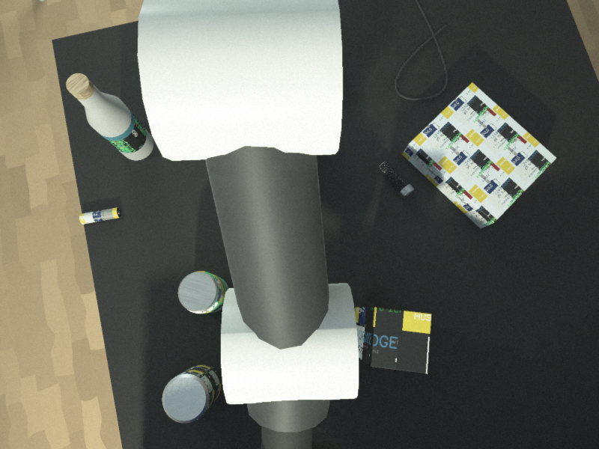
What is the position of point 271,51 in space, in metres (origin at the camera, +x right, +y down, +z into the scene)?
(-0.016, -0.100, 0.267)

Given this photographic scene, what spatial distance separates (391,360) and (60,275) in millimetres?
1180

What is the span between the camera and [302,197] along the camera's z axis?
1.098 ft

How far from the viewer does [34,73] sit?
1.516m

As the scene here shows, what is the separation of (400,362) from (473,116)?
1.482ft

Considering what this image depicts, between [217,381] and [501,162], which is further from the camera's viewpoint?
[501,162]

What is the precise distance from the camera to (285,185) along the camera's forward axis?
1.058 ft

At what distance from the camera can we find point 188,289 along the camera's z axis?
2.237 ft

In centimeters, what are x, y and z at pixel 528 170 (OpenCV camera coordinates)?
(38.4, -9.1, 77.2)

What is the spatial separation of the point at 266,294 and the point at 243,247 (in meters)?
0.046

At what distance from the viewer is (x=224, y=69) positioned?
269 millimetres

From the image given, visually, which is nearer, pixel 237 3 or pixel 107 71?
pixel 237 3

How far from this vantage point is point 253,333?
0.400 meters

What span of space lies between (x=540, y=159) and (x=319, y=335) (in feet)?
1.896

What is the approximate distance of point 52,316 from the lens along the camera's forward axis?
1.377 m

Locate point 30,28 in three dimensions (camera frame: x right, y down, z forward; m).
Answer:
(-0.902, -0.656, 1.545)

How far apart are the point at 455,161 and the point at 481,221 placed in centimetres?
11.2

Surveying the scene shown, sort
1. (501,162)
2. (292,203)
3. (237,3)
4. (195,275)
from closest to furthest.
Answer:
1. (237,3)
2. (292,203)
3. (195,275)
4. (501,162)

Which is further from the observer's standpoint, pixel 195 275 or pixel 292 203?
pixel 195 275

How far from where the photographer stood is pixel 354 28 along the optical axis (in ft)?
2.888

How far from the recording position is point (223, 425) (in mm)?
752

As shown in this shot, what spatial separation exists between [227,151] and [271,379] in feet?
0.676

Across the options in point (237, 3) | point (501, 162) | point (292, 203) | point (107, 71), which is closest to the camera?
point (237, 3)
